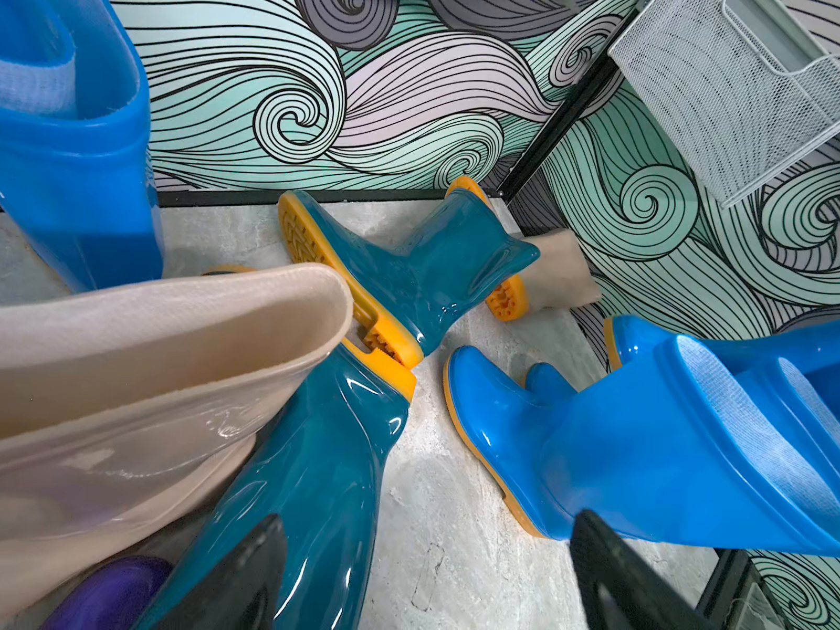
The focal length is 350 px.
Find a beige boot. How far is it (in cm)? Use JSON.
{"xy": [553, 283], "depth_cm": 64.0}
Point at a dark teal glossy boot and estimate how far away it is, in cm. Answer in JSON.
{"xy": [312, 475], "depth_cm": 28.9}
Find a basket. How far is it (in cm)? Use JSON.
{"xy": [746, 114], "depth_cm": 42.6}
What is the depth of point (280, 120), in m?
0.438
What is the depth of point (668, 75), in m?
0.479
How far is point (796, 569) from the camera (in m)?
0.564
